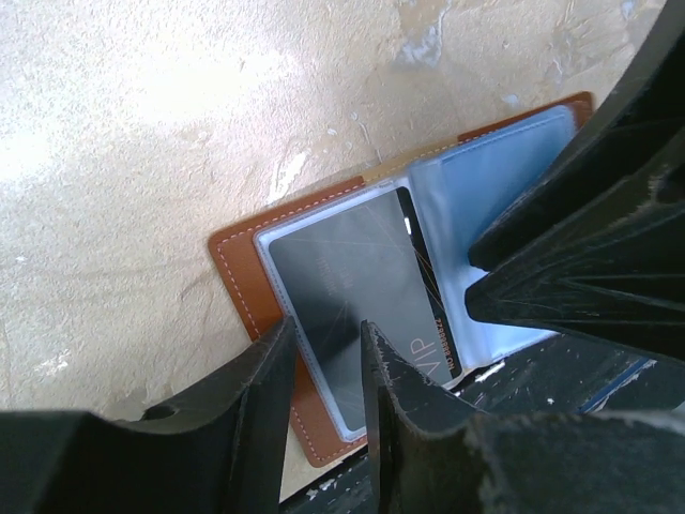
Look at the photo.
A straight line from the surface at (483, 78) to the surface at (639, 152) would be 6.9 centimeters long.
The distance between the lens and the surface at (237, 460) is 6.9 centimeters.
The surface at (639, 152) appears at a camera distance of 11.7 centimeters.
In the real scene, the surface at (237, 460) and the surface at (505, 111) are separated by 16.3 centimeters, point to point.
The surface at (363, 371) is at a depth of 12.6 centimeters.
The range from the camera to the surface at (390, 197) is 15.5 centimeters.
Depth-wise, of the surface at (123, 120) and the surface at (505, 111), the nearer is the surface at (123, 120).
